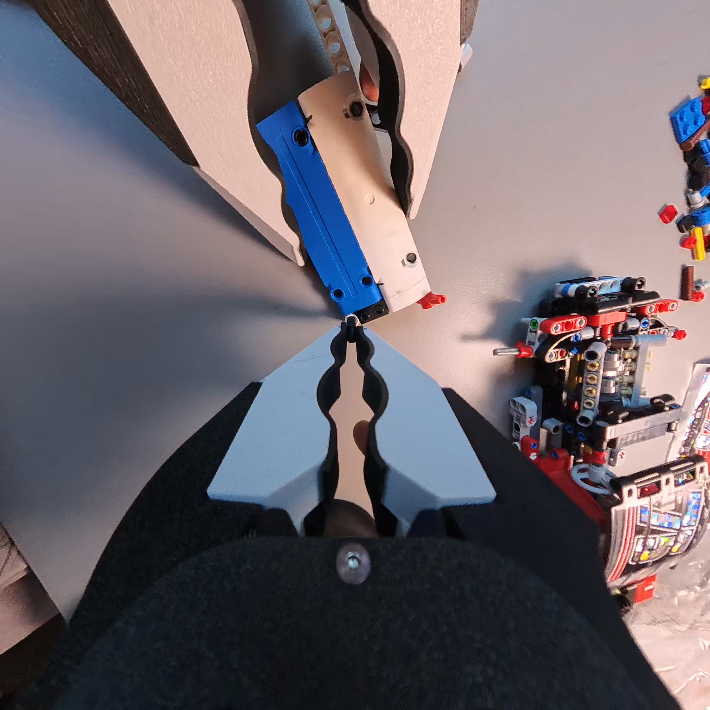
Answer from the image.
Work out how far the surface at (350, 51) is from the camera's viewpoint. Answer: 5.3 in.
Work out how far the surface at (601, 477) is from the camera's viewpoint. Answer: 6.6 in.
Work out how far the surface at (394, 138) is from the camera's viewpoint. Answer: 4.1 in.
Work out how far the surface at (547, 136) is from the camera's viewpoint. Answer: 6.4 in.
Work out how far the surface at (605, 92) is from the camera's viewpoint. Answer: 6.4 in.
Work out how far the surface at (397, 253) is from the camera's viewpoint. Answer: 5.6 in.
